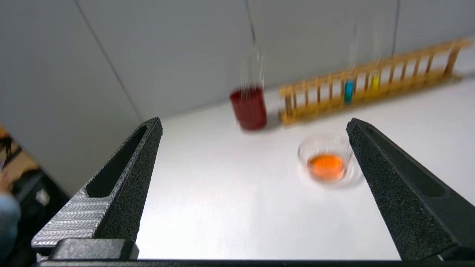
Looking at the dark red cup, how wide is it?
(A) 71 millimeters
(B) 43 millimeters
(A)
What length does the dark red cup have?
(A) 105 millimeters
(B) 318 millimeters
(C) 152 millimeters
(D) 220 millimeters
(A)
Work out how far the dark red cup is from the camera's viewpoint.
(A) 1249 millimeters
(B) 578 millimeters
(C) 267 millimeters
(B)
